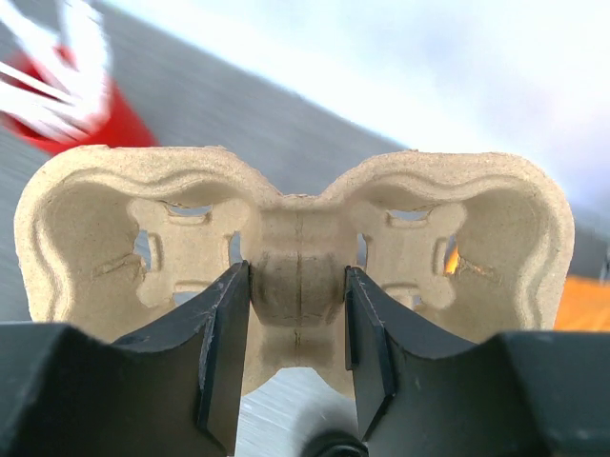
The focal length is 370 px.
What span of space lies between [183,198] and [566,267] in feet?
0.503

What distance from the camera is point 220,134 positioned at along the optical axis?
1.747 feet

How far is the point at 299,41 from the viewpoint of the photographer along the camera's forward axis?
19.63 inches

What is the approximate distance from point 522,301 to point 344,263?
2.92 inches

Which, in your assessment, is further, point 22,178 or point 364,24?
point 22,178

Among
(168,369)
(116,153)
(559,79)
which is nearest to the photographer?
(168,369)

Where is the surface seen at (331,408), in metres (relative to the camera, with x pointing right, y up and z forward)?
(0.031, -0.229, 0.470)

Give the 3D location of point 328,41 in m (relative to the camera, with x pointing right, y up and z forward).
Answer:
(0.028, 0.239, 0.476)

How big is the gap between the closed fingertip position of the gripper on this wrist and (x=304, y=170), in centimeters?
39.4

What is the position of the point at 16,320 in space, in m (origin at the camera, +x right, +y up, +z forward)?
(-0.365, -0.116, 0.465)

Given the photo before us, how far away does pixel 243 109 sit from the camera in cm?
54.3

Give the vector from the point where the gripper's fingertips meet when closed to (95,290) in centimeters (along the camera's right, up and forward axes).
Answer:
(-8.7, -0.9, 0.8)

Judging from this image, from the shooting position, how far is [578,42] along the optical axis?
0.339 m

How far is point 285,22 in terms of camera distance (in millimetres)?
479

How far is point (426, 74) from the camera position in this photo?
0.454 m

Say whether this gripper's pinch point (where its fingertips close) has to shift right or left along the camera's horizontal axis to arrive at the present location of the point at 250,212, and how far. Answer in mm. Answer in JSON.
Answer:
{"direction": "left", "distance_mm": 20}

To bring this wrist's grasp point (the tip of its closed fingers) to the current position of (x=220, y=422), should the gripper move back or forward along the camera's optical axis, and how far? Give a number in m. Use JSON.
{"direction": "back", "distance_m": 0.066}

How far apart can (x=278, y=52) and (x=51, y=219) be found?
47.5cm

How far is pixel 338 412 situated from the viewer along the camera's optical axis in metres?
0.469

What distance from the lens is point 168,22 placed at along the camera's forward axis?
1.866ft

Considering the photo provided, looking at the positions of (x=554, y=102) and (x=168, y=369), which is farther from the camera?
(x=554, y=102)

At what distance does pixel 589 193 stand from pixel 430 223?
0.481 m

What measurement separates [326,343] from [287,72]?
1.633 ft

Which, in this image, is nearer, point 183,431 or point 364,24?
point 183,431

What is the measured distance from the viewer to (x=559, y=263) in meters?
0.144

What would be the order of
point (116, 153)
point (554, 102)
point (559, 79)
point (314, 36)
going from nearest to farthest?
point (116, 153) → point (559, 79) → point (554, 102) → point (314, 36)

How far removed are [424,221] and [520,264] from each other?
4.4 centimetres
